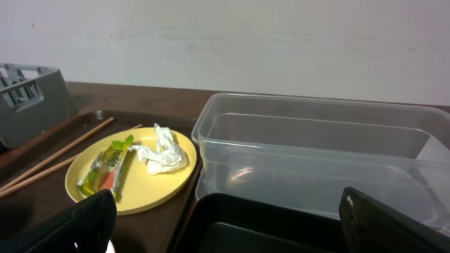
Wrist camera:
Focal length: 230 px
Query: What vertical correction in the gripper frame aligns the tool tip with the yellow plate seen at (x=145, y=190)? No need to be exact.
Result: It's 6 inches down.
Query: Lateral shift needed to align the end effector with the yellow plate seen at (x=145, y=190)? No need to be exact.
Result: Should be 4 inches to the left.
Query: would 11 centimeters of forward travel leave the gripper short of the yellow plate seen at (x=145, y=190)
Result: yes
